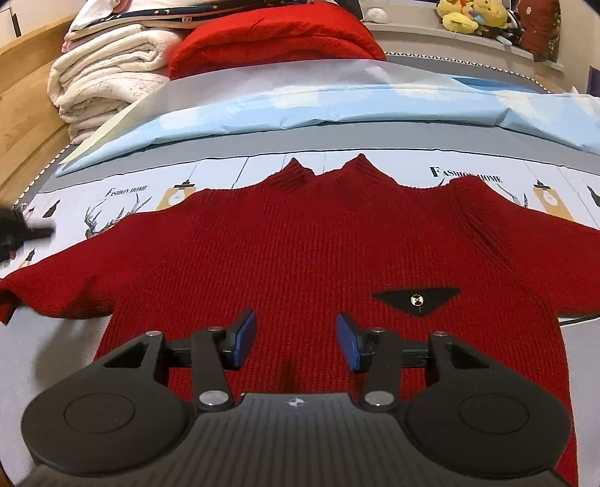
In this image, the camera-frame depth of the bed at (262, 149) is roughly 49.4cm.
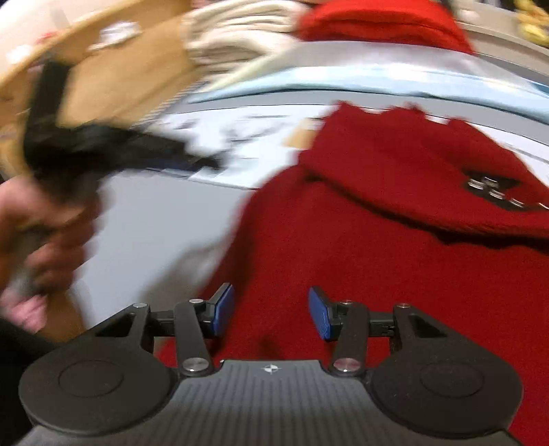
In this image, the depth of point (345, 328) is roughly 7.6cm.
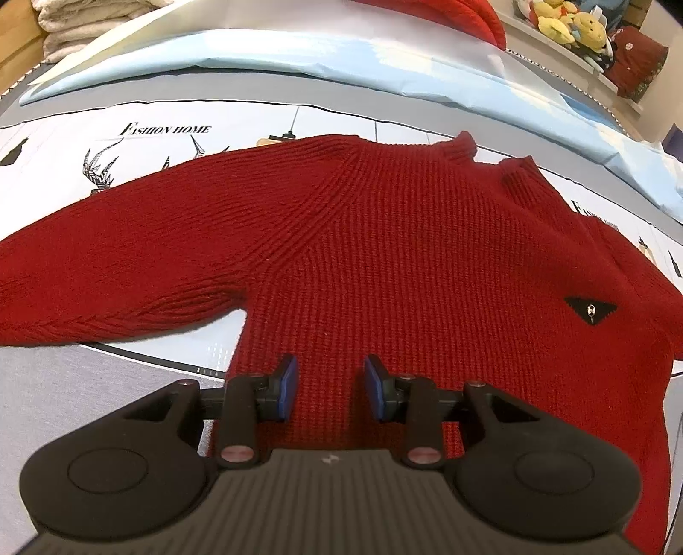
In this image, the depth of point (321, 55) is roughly 41.9cm.
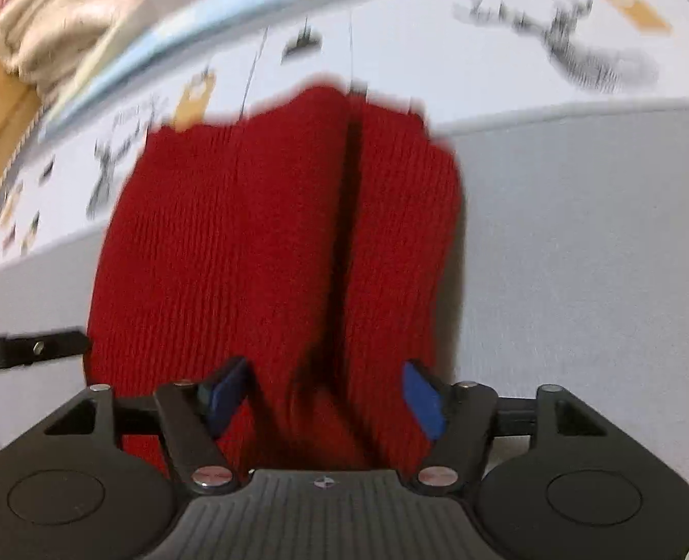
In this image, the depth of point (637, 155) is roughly 22.7cm.
